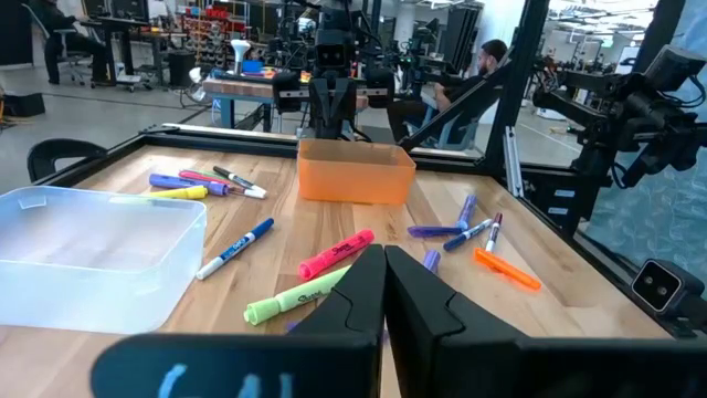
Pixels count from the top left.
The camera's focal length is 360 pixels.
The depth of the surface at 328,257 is 15.6 inches.
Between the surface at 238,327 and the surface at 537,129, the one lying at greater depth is the surface at 537,129.
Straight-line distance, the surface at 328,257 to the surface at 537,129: 172.6 inches.
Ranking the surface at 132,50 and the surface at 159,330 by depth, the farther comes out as the surface at 132,50.
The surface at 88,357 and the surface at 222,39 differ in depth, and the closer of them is the surface at 88,357.
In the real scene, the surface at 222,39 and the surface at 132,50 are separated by 54.6 inches, point to point.
